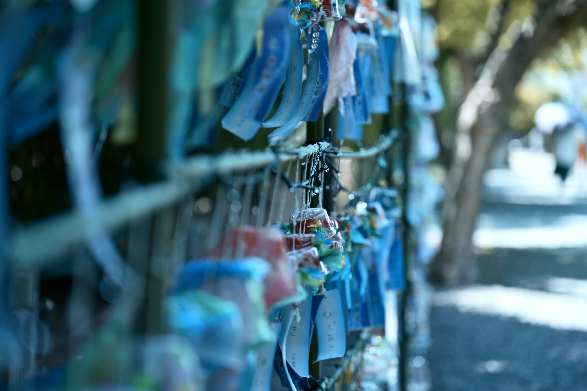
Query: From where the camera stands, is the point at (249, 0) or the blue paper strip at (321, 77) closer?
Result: The point at (249, 0).
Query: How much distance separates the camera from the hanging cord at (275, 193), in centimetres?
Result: 179.6 centimetres.
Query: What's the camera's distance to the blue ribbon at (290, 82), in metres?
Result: 1.791 metres.
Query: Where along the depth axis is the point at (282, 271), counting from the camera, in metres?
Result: 1.557 metres.
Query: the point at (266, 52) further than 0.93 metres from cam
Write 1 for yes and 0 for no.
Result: 1
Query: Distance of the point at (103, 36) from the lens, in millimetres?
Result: 1262 millimetres.
